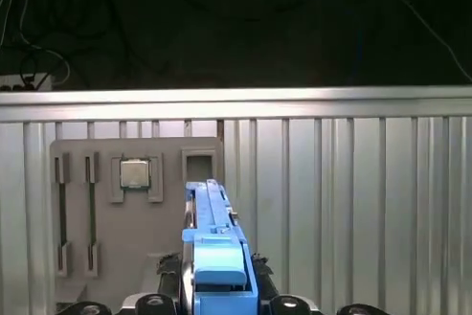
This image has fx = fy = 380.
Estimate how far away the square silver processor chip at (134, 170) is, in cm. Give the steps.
True span ≈ 3.5 cm
Endpoints: (134, 159), (134, 189)
Span in pixels = 189 − 159 = 30 px
Depth = focal length × true span ÷ span in pixels = 380 × 3.5 ÷ 30 = 44.3 cm
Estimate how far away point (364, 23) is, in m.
1.292
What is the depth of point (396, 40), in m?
1.296
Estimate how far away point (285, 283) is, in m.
0.469
